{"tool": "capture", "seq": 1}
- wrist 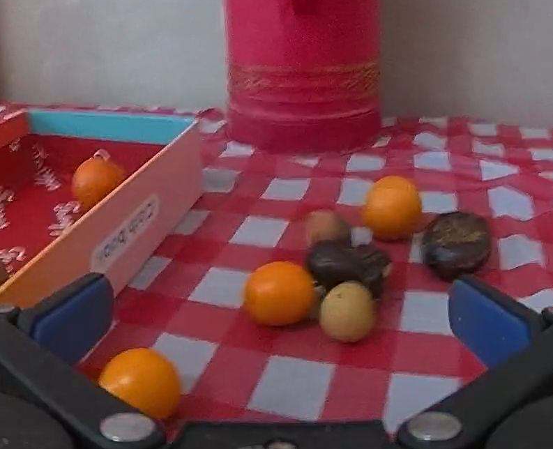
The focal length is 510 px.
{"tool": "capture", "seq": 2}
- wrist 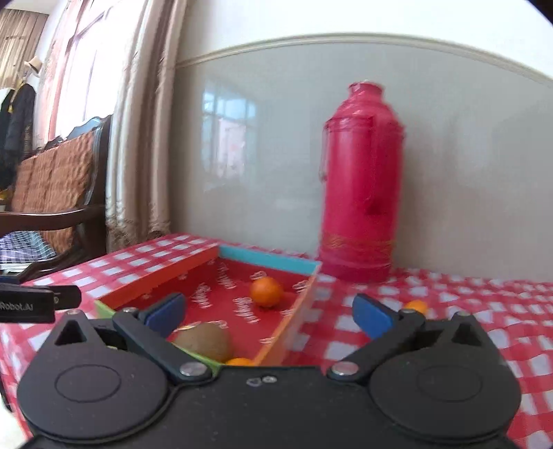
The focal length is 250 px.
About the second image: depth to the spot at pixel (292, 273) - 15 in
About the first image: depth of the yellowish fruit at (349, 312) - 9 in
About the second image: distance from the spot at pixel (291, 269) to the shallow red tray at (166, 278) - 7 in
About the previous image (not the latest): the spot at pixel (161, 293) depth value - 11 in
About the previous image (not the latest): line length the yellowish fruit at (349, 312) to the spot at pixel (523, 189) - 8 in
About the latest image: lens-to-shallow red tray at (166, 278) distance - 12 in
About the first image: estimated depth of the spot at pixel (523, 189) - 14 in
